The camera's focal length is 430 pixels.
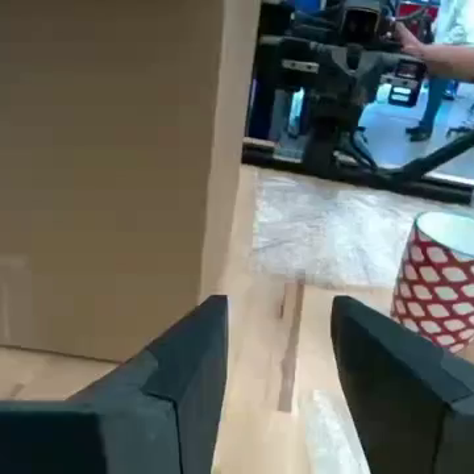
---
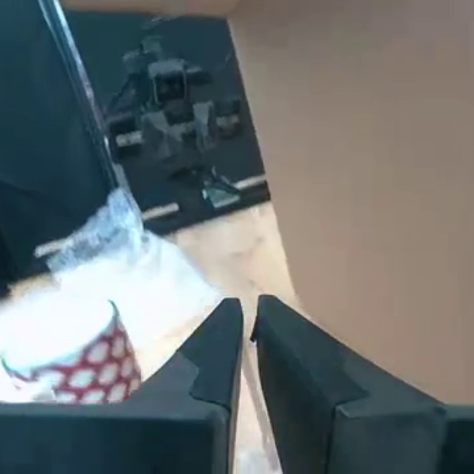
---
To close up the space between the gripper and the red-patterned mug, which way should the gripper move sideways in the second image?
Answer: left
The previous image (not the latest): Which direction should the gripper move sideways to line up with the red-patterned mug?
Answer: right
